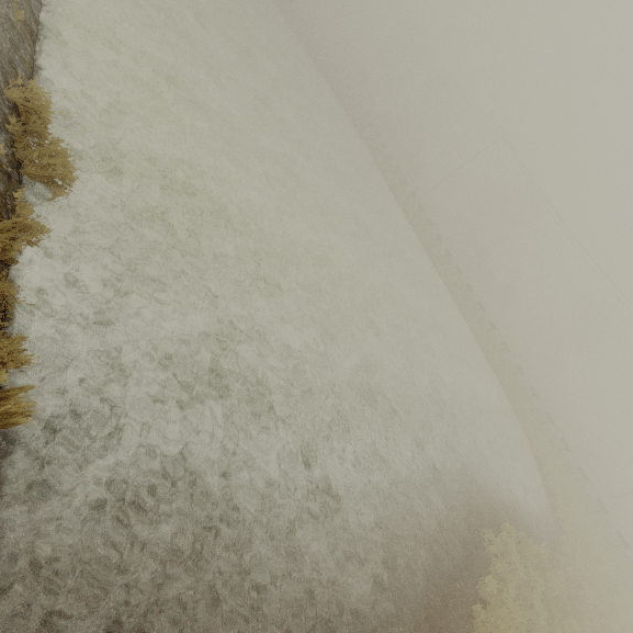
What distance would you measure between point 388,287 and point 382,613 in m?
13.4

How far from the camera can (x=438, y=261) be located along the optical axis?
98.6 ft

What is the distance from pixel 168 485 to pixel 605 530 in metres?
29.8

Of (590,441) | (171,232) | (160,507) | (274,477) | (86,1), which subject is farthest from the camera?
(590,441)

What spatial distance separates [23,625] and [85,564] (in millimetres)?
586

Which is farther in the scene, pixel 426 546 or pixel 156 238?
pixel 426 546

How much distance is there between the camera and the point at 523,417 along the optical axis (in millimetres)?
22732

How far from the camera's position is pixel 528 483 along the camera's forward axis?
16687 millimetres

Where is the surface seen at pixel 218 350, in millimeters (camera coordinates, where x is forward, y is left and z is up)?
(6773, 1865, -660)

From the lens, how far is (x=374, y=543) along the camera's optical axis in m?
6.79

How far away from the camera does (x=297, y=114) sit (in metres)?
23.1

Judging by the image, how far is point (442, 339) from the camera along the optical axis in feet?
64.8

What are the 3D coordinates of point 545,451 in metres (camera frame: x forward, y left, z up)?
(21.38, -14.39, -8.47)

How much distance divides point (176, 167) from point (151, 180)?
134 centimetres

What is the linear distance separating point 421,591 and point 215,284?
7.74 meters

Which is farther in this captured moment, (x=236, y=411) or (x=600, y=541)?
(x=600, y=541)

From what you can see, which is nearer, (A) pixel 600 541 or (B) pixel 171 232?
(B) pixel 171 232

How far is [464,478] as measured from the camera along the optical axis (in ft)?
37.5

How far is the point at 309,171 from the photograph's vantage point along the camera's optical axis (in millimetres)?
18369

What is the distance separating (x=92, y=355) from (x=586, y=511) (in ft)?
90.3

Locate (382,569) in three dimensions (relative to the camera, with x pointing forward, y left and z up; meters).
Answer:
(6.54, -1.26, -4.84)

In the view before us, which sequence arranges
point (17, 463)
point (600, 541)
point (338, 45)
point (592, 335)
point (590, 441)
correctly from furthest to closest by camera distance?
point (338, 45)
point (592, 335)
point (590, 441)
point (600, 541)
point (17, 463)

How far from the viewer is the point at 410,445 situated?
1005 centimetres
